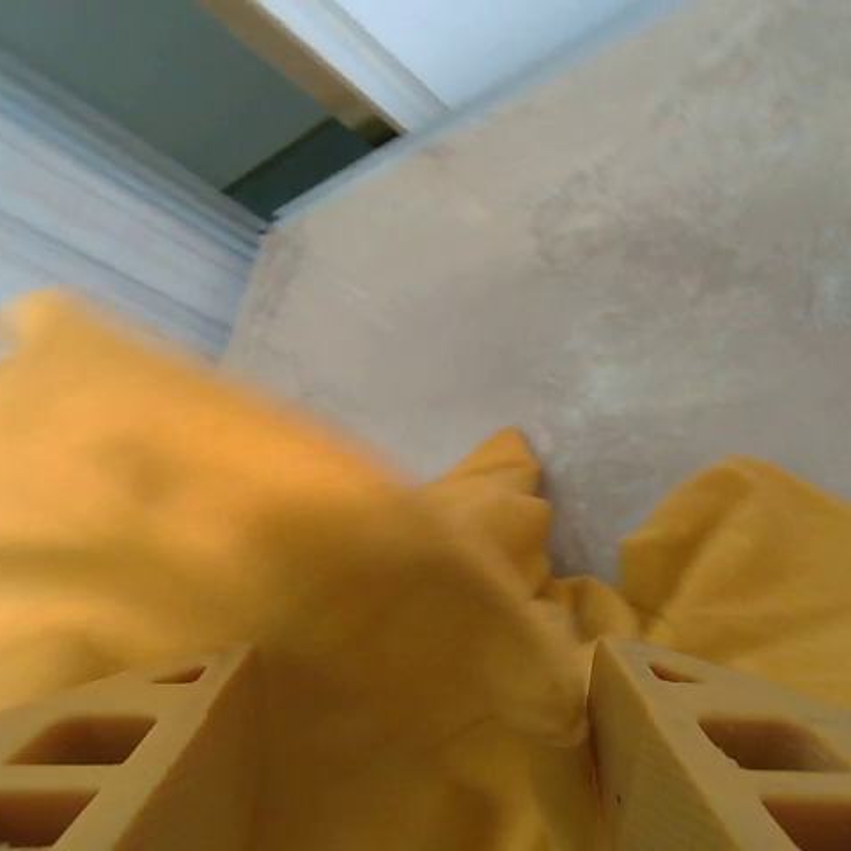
> how much left or right till im lined up with the cloth at [101, 506]
Use centimeters.
4.4 to the left
> Looking at the wrist feed, should the fingers be moved up or down to point at the cloth at [101, 506]?
up
